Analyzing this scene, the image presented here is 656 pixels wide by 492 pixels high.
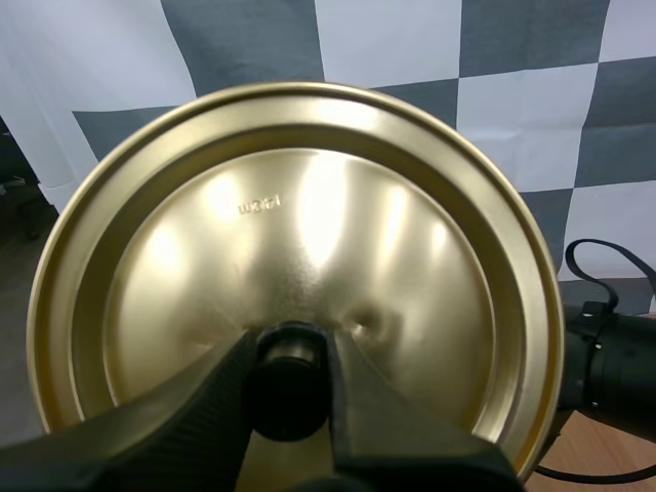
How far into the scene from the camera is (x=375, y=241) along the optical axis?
0.15m

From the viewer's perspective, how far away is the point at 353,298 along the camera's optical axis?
147 millimetres

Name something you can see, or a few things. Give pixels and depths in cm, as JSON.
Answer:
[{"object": "lid", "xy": [309, 215], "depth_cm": 14.6}]

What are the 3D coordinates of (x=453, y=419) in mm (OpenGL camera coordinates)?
(44, -65, -148)

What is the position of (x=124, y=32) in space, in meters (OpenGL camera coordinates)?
(-0.221, 0.223, -0.413)

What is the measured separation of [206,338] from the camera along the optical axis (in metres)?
0.14

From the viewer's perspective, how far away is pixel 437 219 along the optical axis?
15.1 cm

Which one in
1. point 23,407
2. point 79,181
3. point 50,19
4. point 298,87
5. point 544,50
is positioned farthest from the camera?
point 23,407

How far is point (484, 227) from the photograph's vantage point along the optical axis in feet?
0.48

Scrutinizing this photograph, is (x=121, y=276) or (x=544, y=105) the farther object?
(x=544, y=105)

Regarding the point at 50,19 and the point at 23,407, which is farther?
the point at 23,407

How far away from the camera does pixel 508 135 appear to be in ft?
1.63

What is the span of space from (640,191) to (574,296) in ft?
0.60

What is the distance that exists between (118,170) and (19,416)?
1.78m

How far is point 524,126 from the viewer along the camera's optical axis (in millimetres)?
493

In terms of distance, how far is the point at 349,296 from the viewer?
146mm

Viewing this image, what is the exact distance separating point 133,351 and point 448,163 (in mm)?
135

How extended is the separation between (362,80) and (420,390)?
1.298 ft
